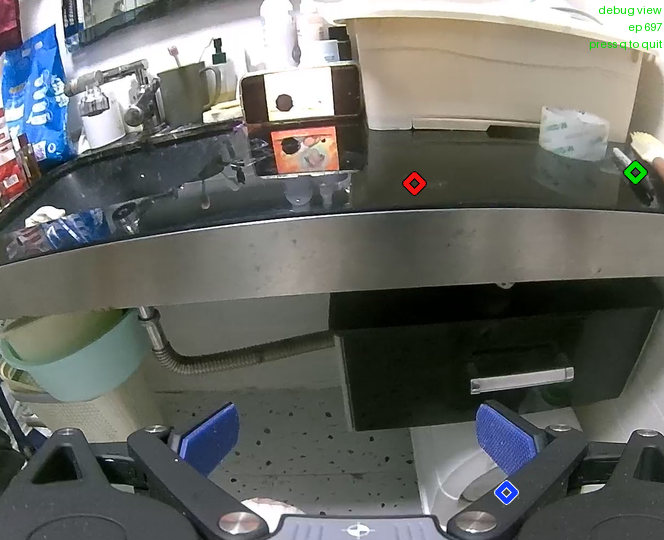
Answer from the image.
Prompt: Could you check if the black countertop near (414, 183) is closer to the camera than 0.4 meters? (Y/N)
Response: Y.

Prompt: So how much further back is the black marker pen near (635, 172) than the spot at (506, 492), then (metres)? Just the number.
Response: 0.259

